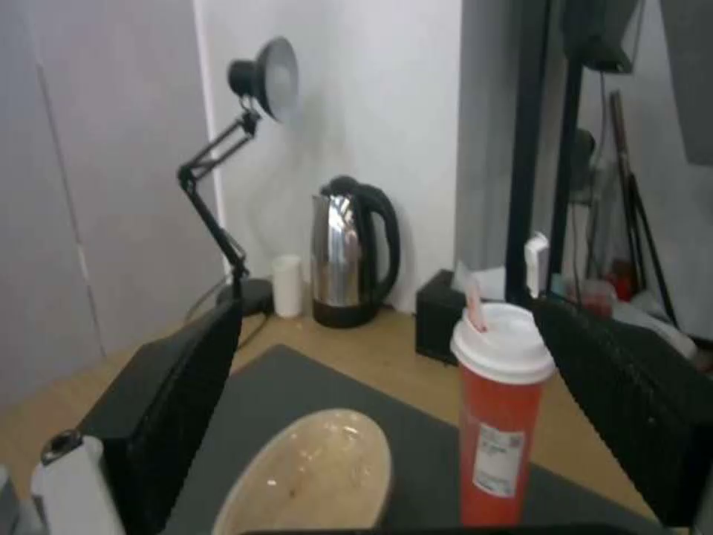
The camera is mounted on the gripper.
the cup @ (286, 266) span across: 6 cm
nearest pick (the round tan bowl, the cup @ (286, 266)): the round tan bowl
